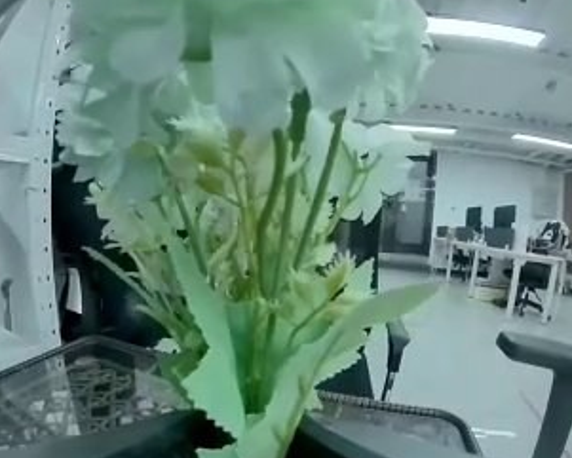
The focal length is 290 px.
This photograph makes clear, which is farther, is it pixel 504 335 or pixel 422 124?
pixel 422 124

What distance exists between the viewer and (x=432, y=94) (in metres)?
3.854

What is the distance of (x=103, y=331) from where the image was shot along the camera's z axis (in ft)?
2.606

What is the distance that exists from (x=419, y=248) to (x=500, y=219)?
1.563 metres

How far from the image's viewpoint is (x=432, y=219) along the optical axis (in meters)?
4.527

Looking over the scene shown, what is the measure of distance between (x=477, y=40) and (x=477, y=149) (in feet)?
8.357

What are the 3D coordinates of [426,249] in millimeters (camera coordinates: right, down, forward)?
(2319, 299, 4536)

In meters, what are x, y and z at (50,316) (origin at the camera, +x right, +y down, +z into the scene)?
(-0.497, 0.172, 0.469)

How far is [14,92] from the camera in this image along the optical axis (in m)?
0.402

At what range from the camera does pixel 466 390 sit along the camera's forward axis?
1425 mm

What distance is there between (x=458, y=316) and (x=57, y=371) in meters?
3.264

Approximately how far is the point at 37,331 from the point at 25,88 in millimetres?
508

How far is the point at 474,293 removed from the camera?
11.502ft

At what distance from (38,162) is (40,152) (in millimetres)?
20

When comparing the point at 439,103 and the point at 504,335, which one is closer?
the point at 504,335

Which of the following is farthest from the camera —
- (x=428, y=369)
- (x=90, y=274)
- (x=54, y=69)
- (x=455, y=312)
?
(x=455, y=312)

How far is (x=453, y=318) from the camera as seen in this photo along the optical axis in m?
2.642

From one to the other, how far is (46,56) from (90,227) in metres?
0.519

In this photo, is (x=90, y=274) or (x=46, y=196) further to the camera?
(x=90, y=274)

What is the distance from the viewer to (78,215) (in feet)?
2.622

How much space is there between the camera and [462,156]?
14.673 feet

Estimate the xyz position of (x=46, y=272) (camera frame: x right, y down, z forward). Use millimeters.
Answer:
(-492, 76, 469)

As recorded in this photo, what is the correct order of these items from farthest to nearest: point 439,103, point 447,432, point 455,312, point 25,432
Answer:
point 439,103, point 455,312, point 447,432, point 25,432
